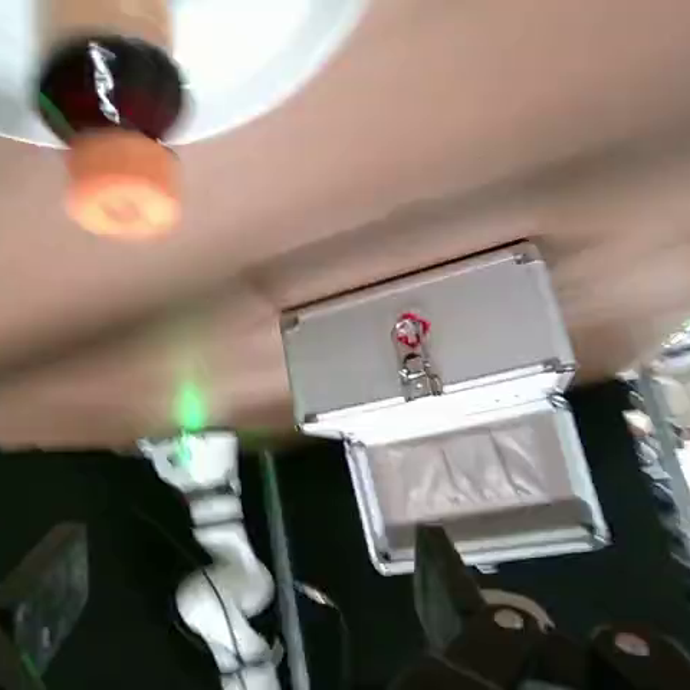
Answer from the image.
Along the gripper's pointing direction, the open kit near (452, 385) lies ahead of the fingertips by 32.7 centimetres.
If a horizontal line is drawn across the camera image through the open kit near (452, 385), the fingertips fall below it.
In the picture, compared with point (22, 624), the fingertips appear higher.
